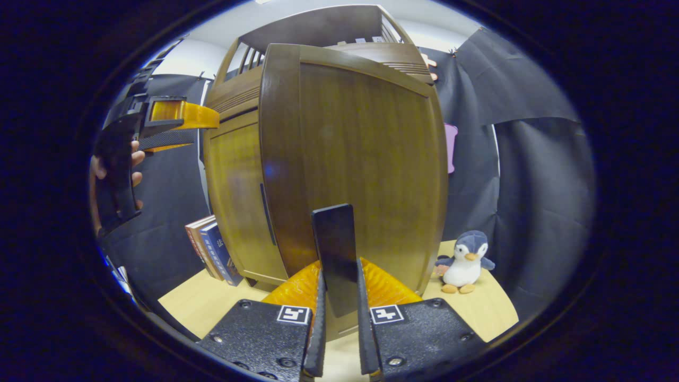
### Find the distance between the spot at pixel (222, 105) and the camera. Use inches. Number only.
10.3

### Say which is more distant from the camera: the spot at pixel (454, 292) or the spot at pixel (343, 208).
spot at pixel (454, 292)

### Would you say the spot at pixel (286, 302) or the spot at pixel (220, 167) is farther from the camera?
spot at pixel (220, 167)

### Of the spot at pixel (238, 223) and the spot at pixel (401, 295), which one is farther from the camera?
spot at pixel (238, 223)

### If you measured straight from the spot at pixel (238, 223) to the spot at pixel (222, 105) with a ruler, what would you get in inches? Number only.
12.7

